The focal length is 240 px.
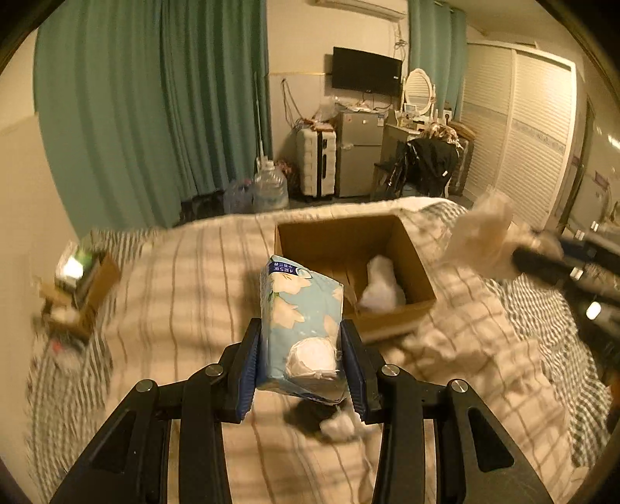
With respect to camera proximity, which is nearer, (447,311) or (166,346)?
(166,346)

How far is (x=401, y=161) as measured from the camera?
1312 millimetres

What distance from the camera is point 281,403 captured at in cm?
26.8

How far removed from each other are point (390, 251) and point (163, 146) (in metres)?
1.99

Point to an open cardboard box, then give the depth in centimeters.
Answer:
(410, 248), 35.7 centimeters

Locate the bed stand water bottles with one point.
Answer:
[269,186]

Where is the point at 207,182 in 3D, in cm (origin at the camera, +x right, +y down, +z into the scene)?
(-93.1, -82.2, 213.8)

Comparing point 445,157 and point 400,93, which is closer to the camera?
point 445,157

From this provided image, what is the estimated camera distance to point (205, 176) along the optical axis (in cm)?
209.4

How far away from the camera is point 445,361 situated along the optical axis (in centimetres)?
27.2

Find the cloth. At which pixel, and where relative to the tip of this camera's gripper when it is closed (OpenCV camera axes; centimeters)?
(484, 233), offset (10.9, -5.4, -2.1)

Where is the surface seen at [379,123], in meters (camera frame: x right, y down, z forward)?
(0.684, -1.229, 1.723)

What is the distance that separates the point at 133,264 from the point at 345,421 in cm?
44.4

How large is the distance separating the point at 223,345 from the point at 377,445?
0.835ft

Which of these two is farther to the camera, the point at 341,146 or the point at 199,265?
the point at 341,146

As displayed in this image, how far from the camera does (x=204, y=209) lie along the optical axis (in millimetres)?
1964

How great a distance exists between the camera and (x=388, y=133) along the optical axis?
1.93m

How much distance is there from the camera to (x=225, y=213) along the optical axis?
1.92 metres

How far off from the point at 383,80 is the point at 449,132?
3.533 ft

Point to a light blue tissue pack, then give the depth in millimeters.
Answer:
(302, 310), 108 millimeters

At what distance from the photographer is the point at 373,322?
0.956 ft
